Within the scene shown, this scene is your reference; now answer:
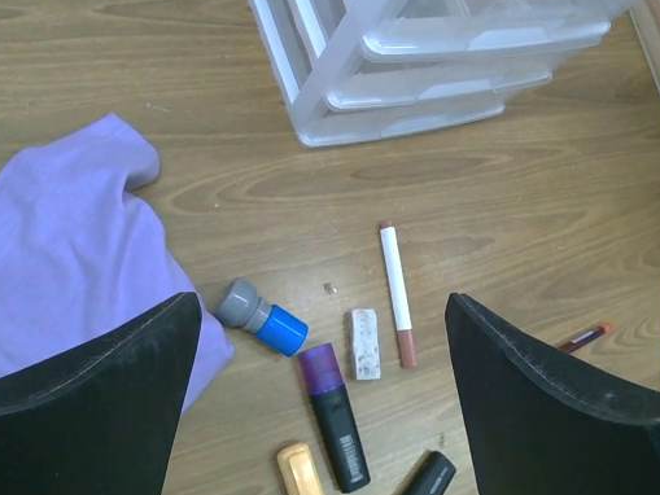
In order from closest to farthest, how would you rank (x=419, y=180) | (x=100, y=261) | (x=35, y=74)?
(x=100, y=261) → (x=35, y=74) → (x=419, y=180)

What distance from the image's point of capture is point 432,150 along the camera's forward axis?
482mm

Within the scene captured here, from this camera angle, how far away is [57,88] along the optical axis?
14.68 inches

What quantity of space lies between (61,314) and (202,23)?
26.6 centimetres

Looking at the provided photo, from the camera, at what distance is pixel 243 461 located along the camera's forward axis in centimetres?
35.3

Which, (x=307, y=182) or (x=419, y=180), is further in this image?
(x=419, y=180)

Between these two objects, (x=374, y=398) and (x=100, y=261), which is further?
(x=374, y=398)

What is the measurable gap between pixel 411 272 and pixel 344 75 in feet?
0.585

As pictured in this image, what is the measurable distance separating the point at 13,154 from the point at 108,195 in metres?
0.091

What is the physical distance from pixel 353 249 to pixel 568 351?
9.09 inches

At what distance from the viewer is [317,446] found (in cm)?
37.3

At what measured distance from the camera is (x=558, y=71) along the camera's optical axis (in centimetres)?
58.0

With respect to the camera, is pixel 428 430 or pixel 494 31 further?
pixel 428 430

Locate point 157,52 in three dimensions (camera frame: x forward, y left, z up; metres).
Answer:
(0.408, 0.139, 0.157)

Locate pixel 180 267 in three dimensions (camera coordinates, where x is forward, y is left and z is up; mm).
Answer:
(371, 108, -14)

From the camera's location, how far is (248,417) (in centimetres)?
36.1

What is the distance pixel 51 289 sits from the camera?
1.011 feet

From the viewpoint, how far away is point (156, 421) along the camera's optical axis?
0.117 meters

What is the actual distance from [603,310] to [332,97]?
0.356m

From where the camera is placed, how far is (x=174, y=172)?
1.271 ft

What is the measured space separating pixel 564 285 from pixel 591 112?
226mm

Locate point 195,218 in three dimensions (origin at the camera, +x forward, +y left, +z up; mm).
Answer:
(384, 101, 22)

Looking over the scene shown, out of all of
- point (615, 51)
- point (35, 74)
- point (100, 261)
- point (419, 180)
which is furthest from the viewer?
point (615, 51)
